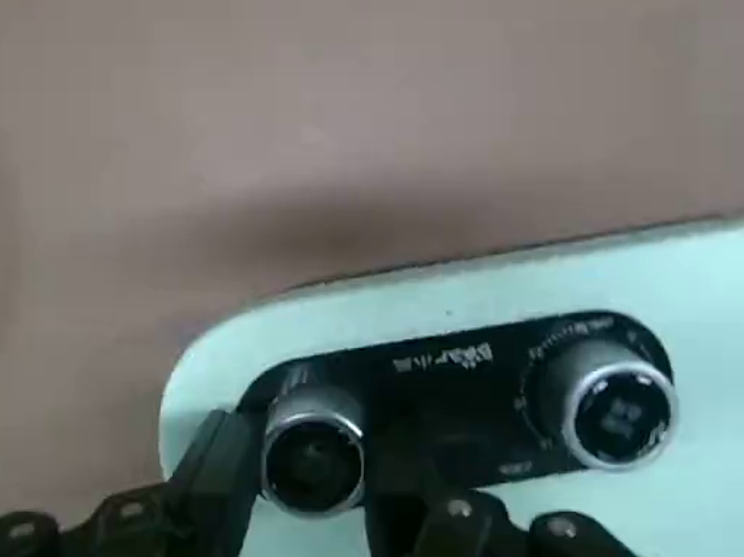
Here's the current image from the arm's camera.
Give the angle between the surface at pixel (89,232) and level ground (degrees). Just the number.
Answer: 0
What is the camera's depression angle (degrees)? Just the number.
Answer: 81
